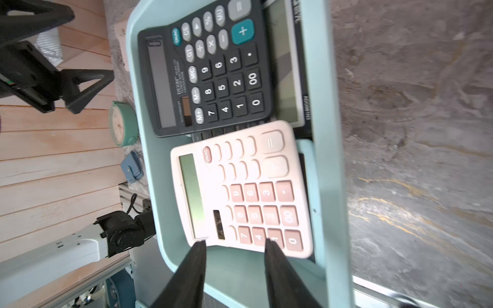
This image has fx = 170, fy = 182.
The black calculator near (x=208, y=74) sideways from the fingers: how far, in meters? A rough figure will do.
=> 0.03 m to the left
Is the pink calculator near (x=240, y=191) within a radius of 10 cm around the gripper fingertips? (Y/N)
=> Y
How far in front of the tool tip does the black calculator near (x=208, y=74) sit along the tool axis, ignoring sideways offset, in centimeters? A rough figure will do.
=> roughly 14 cm
